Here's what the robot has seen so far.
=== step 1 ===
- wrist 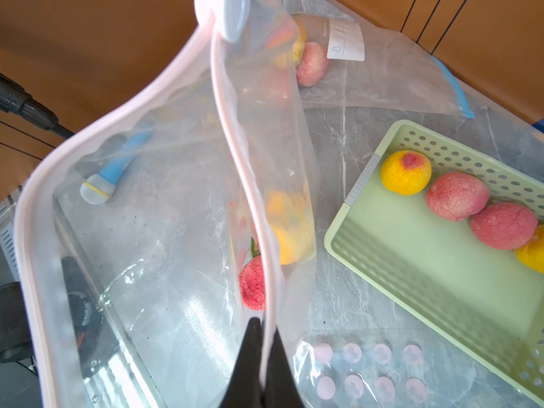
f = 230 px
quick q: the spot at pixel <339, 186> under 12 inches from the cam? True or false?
false
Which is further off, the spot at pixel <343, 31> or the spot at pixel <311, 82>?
the spot at pixel <311, 82>
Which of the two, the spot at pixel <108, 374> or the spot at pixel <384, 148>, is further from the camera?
the spot at pixel <108, 374>
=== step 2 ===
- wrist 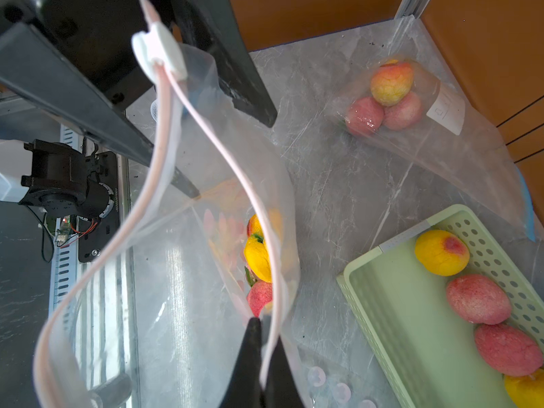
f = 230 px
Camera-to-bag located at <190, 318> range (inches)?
roughly 14.8 inches
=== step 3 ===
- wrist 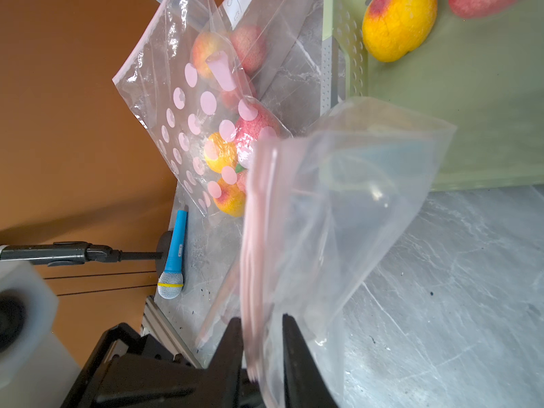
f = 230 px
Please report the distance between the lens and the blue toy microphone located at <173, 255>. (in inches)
roughly 19.4 inches
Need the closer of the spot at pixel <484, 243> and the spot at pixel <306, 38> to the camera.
the spot at pixel <484, 243>
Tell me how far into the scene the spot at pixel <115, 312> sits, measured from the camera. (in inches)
roughly 22.7 inches
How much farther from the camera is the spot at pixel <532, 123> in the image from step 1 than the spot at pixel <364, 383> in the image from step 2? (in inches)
2.2 inches
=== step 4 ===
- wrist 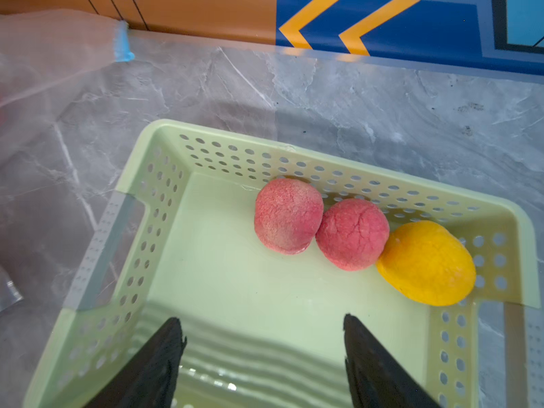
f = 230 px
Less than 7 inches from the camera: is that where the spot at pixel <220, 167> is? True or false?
false
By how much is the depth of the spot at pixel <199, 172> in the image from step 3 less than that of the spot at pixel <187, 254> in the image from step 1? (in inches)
2.2 inches
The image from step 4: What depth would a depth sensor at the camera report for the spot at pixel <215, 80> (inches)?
roughly 11.7 inches
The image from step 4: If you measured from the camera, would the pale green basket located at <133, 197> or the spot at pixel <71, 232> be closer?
the pale green basket located at <133, 197>
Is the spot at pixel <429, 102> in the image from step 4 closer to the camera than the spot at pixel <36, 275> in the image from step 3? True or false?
false
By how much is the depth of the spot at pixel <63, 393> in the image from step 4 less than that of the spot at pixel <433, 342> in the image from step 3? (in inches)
2.5 inches
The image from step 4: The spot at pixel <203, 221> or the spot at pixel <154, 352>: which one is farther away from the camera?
the spot at pixel <203, 221>
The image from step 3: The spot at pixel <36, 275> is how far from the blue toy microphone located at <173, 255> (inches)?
roughly 16.7 inches
